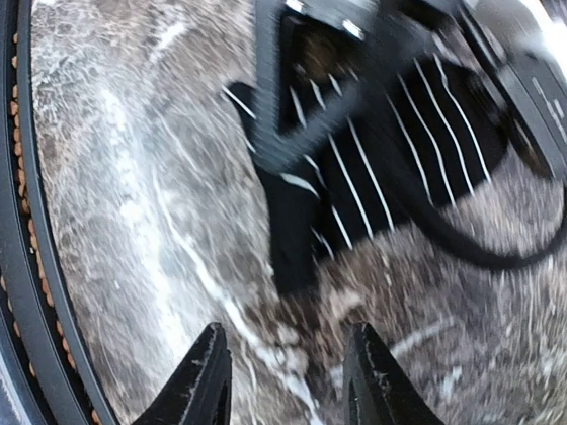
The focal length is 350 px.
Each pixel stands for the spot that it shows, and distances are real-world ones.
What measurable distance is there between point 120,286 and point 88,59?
0.383 ft

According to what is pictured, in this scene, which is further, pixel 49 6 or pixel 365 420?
pixel 49 6

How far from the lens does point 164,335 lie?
145 millimetres

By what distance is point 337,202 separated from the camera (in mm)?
153

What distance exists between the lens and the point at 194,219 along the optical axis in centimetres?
14.9

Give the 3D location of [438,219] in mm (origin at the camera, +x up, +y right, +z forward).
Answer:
(-3, 76, 158)

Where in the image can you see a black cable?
(487, 254)

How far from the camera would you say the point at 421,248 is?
0.514ft

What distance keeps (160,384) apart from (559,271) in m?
0.233

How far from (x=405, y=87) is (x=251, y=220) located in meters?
0.099

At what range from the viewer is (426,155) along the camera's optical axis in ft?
0.513

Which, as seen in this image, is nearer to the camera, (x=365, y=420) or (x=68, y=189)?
(x=365, y=420)

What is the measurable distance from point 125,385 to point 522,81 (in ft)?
0.692

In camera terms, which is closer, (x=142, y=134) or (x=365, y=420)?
(x=365, y=420)

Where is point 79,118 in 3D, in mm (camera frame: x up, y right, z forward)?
(47, -100, 147)

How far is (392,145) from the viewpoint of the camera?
15.5cm

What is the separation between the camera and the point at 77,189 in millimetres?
145

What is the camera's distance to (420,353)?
15.4 cm
